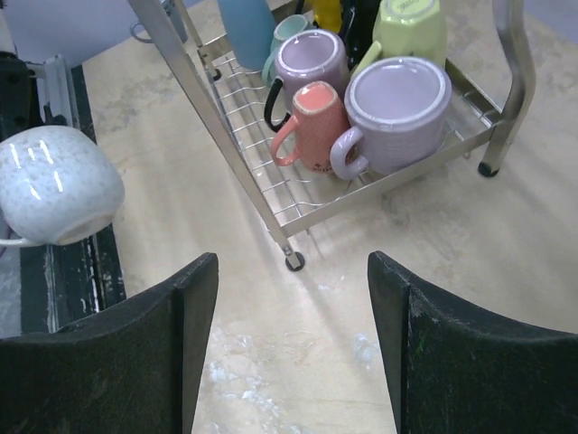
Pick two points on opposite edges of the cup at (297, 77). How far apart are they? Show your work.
True size ~ 9.6 cm
Edges: (269, 92), (345, 52)
Apparent size = sqrt((345 - 269)**2 + (92 - 52)**2) = 86 px
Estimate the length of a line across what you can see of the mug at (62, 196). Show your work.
True size ~ 10.3 cm
Edges: (62, 126), (62, 244)
Apparent size = 244 - 126 = 118 px
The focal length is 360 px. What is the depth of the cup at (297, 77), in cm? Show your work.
Distance = focal length * true size / apparent size = 360 * 9.6 / 86 = 40.2 cm
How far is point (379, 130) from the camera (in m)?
0.333
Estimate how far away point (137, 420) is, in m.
0.077
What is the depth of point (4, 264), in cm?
52.8
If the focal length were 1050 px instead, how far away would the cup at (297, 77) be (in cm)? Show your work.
Distance = focal length * true size / apparent size = 1050 * 9.6 / 86 = 117.2 cm
